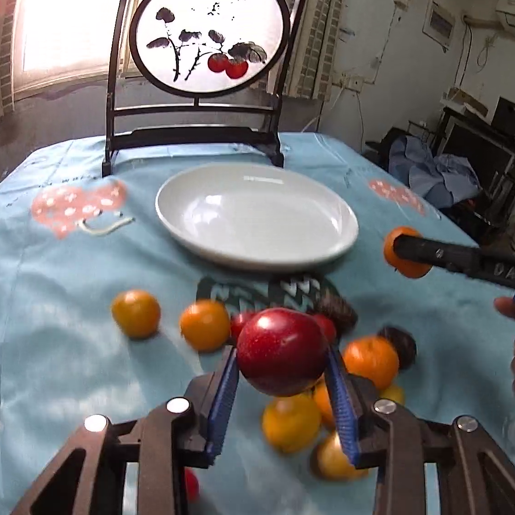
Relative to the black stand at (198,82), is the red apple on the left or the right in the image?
Right.
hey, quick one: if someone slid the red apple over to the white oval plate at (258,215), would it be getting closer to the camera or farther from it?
Farther.
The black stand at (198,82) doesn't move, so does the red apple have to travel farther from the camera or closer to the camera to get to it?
Farther.
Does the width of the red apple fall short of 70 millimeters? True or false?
True.
